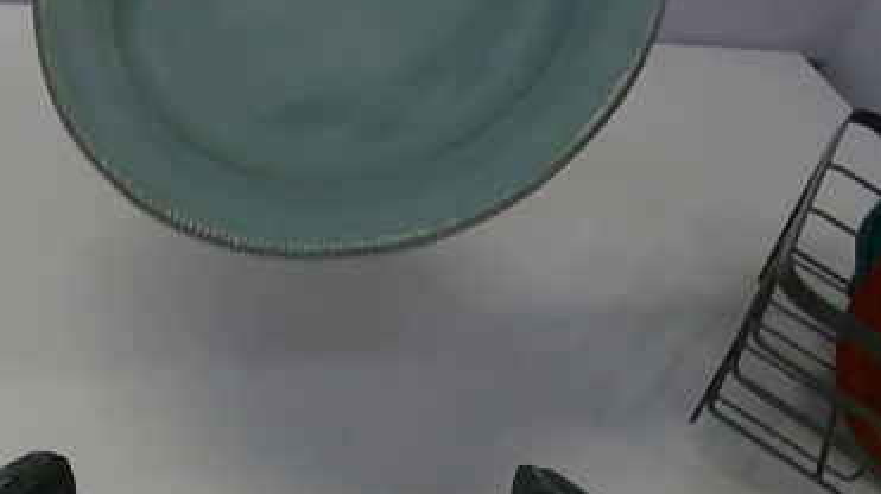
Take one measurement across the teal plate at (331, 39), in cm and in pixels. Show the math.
Real size ≈ 20.2 cm
Edge pixels: (36, 28), (654, 28)
Size in pixels = 654 − 36 = 618 px
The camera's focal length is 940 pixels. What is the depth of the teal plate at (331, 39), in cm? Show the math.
Depth = focal length × real size / size in pixels = 940 × 20.2 / 618 = 30.7 cm
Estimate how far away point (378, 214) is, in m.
0.29
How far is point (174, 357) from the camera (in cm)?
46.6
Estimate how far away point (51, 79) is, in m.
0.31
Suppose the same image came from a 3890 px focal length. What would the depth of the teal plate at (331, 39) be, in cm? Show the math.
Depth = focal length × real size / size in pixels = 3890 × 20.2 / 618 = 127.1 cm
